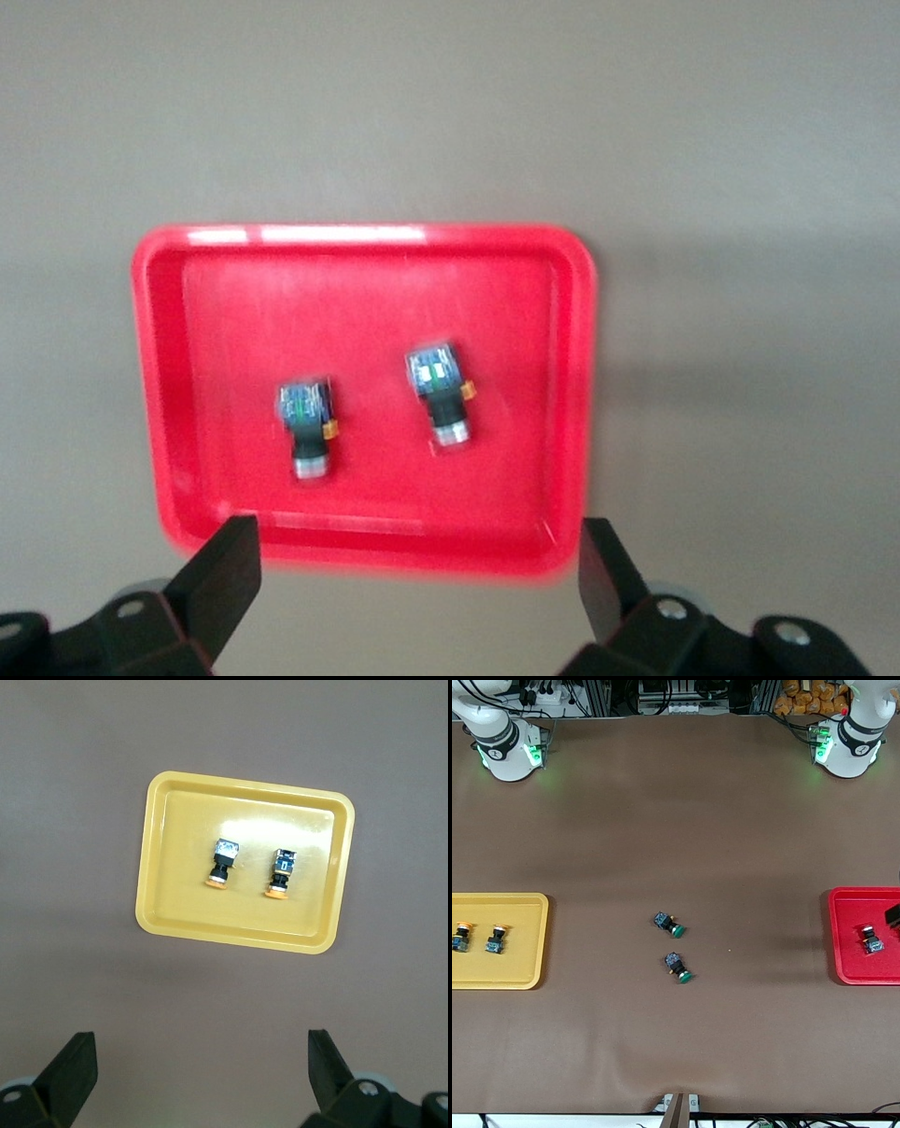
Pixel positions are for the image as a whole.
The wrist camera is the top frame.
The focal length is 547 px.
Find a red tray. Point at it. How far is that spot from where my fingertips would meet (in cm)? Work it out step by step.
Where the fingertips would meet: pixel (420, 550), depth ≈ 16.4 cm
Red tray: pixel (366, 252), depth ≈ 40.2 cm
Ahead = object depth − fingertip depth = 40.2 − 16.4 = 23.8 cm
Right of the fingertips ≈ -5.5 cm
Down from the fingertips ≈ -12.9 cm
Total distance = √(ahead² + right² + down²) = √(23.8² + (-5.5)² + (-12.9)²) = 27.6 cm
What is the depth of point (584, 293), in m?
0.372
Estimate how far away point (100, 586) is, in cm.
48.8
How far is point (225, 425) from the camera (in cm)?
44.6
